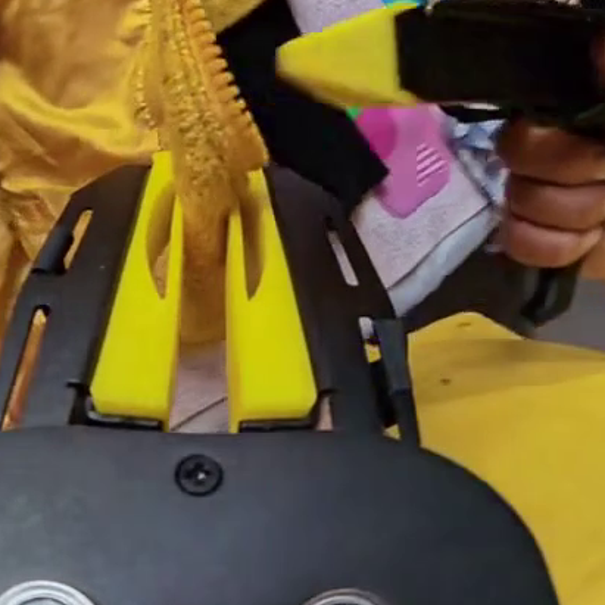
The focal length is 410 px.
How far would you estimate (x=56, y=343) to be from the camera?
0.221ft

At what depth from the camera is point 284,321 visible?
0.083 meters

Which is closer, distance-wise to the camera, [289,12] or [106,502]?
[106,502]

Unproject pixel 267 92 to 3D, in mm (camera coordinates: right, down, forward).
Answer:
(-24, -171, 311)

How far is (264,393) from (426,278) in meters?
0.426

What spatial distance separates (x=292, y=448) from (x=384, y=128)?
1.327 feet

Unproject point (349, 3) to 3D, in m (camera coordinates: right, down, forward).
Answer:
(0.067, -0.301, 0.362)

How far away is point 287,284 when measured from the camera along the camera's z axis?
88 mm

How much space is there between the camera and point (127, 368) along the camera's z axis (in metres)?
0.069

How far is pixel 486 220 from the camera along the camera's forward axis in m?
0.511

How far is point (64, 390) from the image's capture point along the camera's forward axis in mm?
63

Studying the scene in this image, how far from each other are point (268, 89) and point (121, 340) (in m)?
0.300

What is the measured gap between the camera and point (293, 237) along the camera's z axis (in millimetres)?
96

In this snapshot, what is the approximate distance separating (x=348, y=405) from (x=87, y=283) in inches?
2.14

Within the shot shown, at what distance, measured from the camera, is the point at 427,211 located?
452mm

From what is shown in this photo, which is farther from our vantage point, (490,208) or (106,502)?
(490,208)

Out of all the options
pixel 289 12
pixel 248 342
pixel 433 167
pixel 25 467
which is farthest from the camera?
pixel 433 167

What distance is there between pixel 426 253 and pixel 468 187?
0.105 metres

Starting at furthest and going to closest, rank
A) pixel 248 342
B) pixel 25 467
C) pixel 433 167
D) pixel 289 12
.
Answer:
pixel 433 167 → pixel 289 12 → pixel 248 342 → pixel 25 467

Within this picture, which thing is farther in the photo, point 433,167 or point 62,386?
point 433,167

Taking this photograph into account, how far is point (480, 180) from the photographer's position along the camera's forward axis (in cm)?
47.6

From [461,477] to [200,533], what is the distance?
40mm

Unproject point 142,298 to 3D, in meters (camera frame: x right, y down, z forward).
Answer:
(-0.031, 0.000, 0.078)
